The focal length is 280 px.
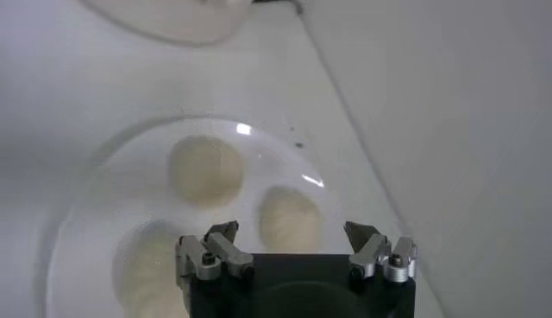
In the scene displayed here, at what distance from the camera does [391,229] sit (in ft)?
1.416

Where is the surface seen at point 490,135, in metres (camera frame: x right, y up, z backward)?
(0.266, 0.031, -0.352)

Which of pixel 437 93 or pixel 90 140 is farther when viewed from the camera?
pixel 437 93

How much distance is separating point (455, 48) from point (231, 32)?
316mm

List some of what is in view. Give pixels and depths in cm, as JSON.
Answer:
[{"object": "baozi", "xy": [291, 216], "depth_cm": 35.6}]

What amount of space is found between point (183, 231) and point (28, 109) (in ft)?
0.612

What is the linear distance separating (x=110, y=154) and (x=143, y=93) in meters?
0.085

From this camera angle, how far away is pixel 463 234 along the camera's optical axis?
38.7cm

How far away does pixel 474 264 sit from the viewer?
1.231ft

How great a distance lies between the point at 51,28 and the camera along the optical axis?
0.300 m

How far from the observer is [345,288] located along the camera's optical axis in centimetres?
14.0

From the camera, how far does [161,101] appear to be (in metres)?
0.330

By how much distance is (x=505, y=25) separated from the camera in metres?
0.334

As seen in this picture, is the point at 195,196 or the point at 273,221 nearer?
the point at 195,196

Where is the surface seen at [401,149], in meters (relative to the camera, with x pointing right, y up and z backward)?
(0.203, 0.019, -0.467)

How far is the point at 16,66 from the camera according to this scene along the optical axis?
0.897ft

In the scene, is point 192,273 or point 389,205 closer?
point 192,273

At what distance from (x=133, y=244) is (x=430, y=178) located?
1.322ft
